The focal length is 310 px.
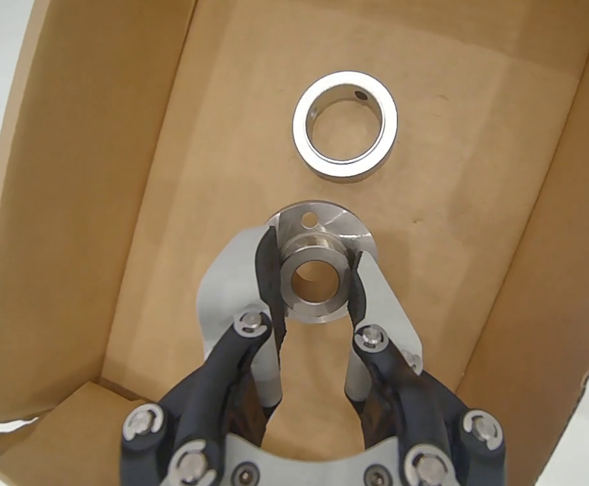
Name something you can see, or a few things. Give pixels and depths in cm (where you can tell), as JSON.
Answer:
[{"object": "steel ring", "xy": [343, 168]}, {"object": "flanged bushing", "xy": [328, 224], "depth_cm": 12.9}]

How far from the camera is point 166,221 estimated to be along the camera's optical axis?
0.19 m

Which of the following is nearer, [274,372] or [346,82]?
[274,372]

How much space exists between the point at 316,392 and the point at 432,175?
128 mm

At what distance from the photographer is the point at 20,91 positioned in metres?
0.14

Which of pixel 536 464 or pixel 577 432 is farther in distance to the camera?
pixel 577 432

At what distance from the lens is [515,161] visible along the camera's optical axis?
14.1 cm

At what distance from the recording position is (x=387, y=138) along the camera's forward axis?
14.4 centimetres

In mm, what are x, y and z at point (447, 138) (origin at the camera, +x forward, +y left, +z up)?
(148, -74, 50)

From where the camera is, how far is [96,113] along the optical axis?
0.16 meters

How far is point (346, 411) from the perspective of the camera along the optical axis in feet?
0.53

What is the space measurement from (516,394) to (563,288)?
0.04 meters

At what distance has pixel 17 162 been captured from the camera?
5.56 inches

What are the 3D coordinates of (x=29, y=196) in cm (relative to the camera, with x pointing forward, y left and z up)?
(14.8, 12.5, 2.2)

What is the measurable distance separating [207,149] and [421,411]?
16.6 cm

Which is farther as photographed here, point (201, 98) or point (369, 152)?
point (201, 98)

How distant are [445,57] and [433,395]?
0.502 ft

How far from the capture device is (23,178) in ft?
0.47
